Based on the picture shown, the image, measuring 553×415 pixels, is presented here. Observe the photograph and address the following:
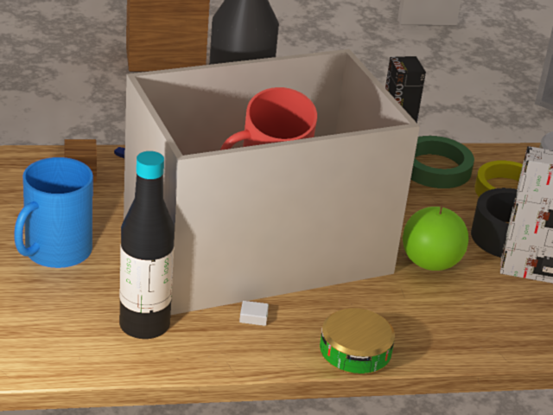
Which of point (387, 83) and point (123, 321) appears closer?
point (123, 321)

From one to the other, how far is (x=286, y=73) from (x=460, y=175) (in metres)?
0.327

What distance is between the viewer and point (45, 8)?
12.106 feet

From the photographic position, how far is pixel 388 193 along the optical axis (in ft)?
5.012

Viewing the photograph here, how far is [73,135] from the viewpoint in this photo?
123.12 inches

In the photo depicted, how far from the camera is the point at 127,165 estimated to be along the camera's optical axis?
159.2cm

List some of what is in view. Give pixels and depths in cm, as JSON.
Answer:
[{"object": "bottle", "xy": [147, 254], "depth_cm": 139.5}]

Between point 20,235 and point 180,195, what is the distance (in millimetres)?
224

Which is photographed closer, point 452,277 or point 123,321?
point 123,321

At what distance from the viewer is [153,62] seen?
11.187 ft

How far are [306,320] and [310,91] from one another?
313mm

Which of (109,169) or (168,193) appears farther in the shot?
(109,169)

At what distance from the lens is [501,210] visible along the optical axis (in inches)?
67.68

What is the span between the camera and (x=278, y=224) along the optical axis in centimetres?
148.9

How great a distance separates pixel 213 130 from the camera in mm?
1616

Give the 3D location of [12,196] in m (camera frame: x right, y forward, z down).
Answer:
(-0.353, 1.679, -0.014)

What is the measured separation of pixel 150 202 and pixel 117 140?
177.8cm

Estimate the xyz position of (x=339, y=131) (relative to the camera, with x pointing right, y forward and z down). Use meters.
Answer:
(0.084, 1.685, -0.101)
